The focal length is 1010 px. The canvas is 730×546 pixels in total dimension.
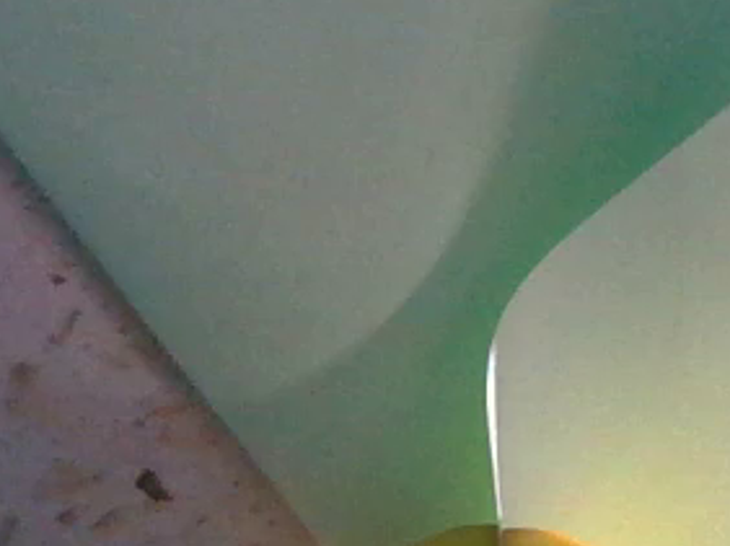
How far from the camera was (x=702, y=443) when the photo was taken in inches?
4.72

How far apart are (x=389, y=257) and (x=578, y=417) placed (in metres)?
0.030

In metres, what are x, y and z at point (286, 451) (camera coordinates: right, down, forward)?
(-0.007, 0.016, 0.096)

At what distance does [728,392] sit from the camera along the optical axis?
0.121 meters

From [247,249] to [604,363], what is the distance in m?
0.043

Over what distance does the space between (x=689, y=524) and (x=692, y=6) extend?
0.062 metres

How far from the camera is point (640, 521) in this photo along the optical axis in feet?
0.378

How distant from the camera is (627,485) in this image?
114 mm

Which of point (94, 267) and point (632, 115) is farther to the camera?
point (632, 115)

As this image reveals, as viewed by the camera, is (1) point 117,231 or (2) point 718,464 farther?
(2) point 718,464

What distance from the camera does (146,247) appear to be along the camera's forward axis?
0.088 meters

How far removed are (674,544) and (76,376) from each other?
0.073 meters

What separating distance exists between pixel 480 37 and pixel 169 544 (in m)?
0.055

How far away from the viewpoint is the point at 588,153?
0.107m

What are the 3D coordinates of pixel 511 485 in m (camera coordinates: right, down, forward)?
(0.015, 0.022, 0.105)

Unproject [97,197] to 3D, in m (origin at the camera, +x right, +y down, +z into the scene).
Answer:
(-0.022, -0.006, 0.085)

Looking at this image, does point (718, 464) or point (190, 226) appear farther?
point (718, 464)

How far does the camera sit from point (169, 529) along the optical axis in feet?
0.300

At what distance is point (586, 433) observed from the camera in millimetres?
110

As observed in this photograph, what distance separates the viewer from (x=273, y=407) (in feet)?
0.310

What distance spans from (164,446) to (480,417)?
3.2cm
